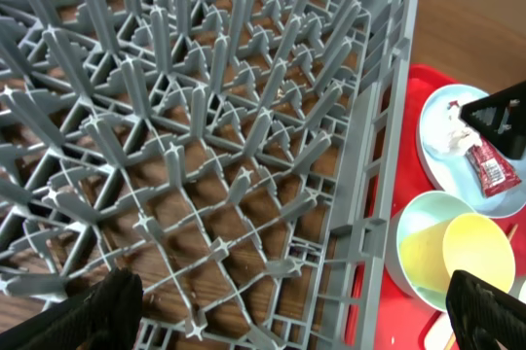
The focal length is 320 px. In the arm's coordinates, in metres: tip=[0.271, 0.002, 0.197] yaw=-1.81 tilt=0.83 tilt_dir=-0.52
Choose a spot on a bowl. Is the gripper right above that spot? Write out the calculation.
Bowl: pixel (451, 173)
Spot straight below the gripper: (225, 284)
Offset right in the image: about 0.271 m
Offset up in the image: about 0.135 m
Image right, in the arm's axes = (cos(yaw), sin(yaw)) = (cos(-1.81), sin(-1.81)) = (-0.237, -0.972)
Image up, in the arm's axes = (-sin(yaw), cos(yaw)) = (0.972, -0.237)
Move = offset right * image right + offset up * image up = 0.271 * (-0.237, -0.972) + 0.135 * (0.972, -0.237) = (0.067, -0.295) m
Target = tip + move = (0.271, 0.002) + (0.067, -0.295) = (0.338, -0.293) m
Distance to move = sqrt(0.067^2 + (-0.295)^2) = 0.303 m
Lined up (within 0.02 m)? 0.303 >= 0.02, so no
